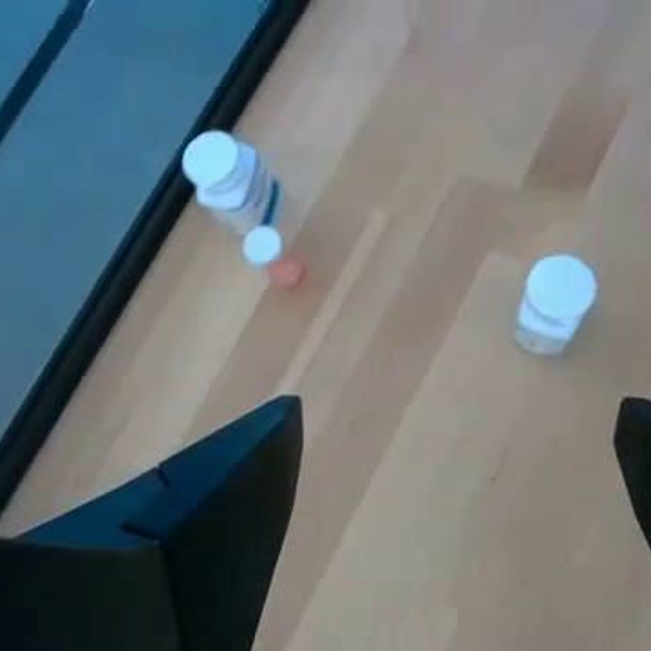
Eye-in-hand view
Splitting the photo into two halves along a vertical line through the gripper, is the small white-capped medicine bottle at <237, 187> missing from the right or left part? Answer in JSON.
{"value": "right"}
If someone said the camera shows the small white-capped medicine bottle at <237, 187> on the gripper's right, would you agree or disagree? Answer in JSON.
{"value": "disagree"}
